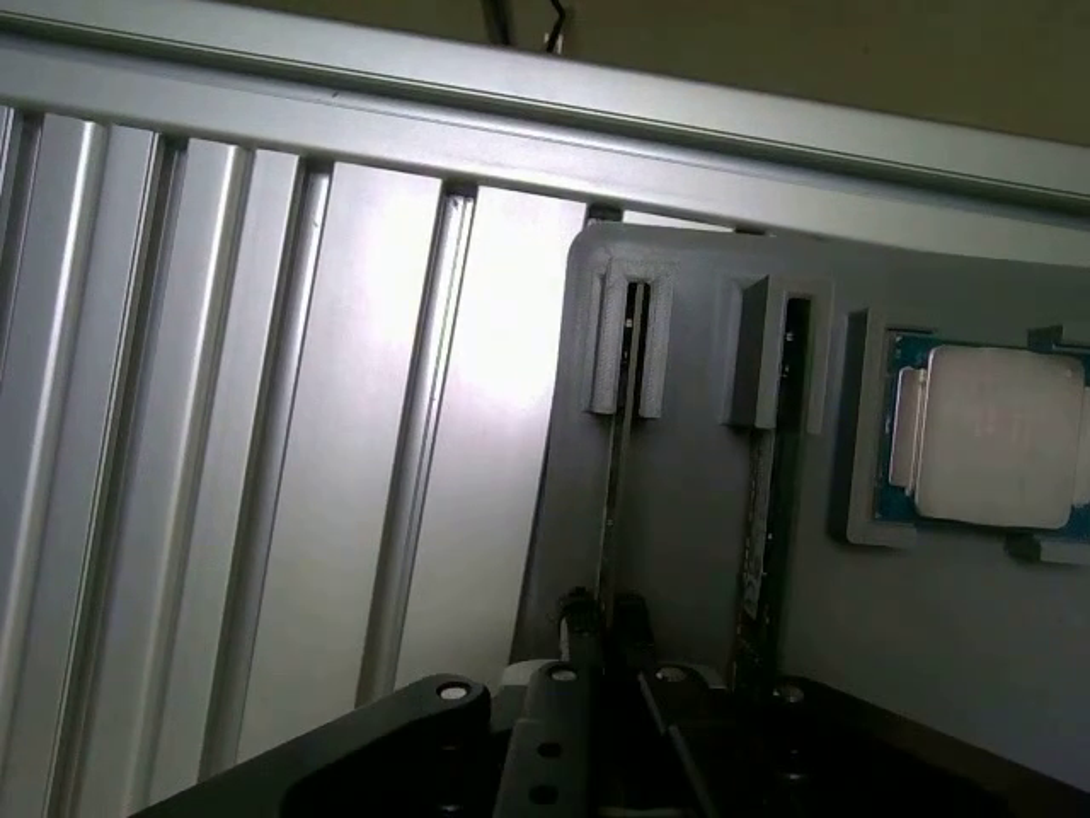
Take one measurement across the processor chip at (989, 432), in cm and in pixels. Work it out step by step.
Actual span ≈ 4.2 cm
Edges: (981, 525), (998, 349)
Span in the image = √((998 − 981)² + (525 − 349)²) = 177 px
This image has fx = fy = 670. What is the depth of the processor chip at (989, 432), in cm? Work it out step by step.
Distance from the camera = focal length × actual span / span in the image = 670 × 4.2 / 177 = 15.9 cm
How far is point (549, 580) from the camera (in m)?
0.173
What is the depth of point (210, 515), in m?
0.179
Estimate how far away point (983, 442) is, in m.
0.155
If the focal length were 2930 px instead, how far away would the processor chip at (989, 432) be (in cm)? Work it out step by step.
Distance from the camera = focal length × actual span / span in the image = 2930 × 4.2 / 177 = 69.5 cm
